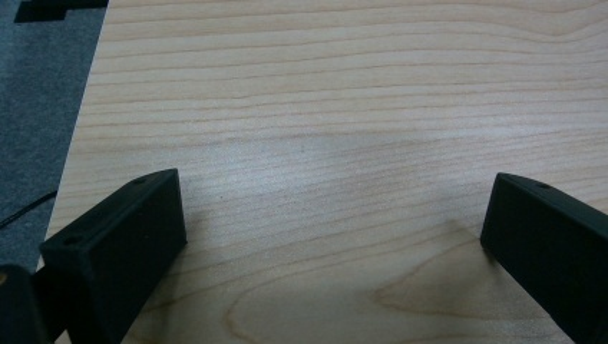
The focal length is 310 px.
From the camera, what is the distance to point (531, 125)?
11.6cm

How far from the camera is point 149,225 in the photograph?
0.070 metres

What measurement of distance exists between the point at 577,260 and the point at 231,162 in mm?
95

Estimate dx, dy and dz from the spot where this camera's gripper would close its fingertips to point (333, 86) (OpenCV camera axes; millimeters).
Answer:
(2, -41, 10)

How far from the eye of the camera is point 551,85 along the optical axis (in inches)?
4.87

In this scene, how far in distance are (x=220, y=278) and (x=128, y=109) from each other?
0.245ft

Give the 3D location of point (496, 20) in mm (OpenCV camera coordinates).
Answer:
(87, -68, 139)

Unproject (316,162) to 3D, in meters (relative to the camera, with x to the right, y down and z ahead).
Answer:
(0.004, -0.003, 0.109)

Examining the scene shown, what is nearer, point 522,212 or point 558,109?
point 522,212

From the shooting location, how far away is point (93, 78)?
12.6 centimetres

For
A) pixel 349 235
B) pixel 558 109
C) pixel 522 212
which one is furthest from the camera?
pixel 558 109

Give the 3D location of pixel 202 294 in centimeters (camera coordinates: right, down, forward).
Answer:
(-3.0, 3.6, 9.1)

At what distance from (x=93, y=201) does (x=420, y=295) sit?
10.8 cm

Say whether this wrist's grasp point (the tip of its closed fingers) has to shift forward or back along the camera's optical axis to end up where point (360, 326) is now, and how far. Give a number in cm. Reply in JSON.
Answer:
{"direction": "back", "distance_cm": 2.6}

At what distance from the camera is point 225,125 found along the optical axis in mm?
115

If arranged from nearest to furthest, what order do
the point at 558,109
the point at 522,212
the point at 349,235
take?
1. the point at 522,212
2. the point at 349,235
3. the point at 558,109

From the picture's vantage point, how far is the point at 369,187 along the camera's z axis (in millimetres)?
105

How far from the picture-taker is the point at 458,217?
101mm

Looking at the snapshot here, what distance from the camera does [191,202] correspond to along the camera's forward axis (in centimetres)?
10.3

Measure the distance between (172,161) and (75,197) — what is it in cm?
3.3

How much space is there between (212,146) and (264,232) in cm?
3.7

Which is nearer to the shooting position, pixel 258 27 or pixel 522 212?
pixel 522 212

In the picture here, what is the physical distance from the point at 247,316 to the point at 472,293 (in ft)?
0.216

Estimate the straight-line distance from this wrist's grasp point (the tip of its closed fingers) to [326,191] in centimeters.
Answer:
1.0

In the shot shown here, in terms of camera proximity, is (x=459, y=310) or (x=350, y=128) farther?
(x=350, y=128)

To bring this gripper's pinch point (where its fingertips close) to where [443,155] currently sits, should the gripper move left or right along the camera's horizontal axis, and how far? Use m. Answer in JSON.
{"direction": "right", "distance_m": 0.040}

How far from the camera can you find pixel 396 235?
98 mm
